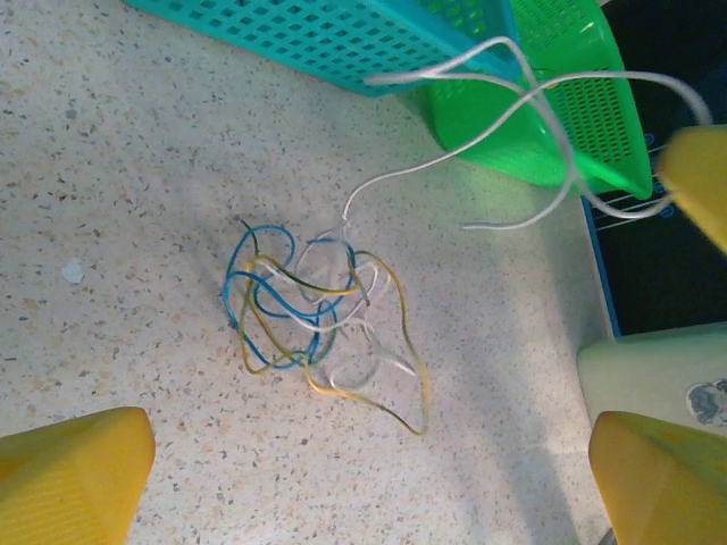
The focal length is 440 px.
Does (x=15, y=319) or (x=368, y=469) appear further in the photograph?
(x=368, y=469)

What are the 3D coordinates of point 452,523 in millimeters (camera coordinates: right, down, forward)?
(61, 173, 301)

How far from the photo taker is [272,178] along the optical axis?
260 mm

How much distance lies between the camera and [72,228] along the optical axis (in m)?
0.18

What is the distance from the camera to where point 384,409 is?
0.28 meters

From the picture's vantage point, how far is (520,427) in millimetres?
390

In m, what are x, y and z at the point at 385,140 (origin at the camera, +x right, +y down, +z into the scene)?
(0.017, -0.103, 0.345)

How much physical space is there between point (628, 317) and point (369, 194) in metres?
0.53

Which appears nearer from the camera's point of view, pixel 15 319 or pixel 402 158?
pixel 15 319

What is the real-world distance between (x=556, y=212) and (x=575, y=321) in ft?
0.46

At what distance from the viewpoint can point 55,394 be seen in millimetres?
166

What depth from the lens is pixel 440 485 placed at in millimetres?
301

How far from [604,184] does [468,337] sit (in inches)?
10.16

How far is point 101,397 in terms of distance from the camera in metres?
0.18

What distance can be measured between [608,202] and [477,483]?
20.82 inches

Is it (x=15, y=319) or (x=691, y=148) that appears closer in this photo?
(x=691, y=148)

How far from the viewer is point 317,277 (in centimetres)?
26.8
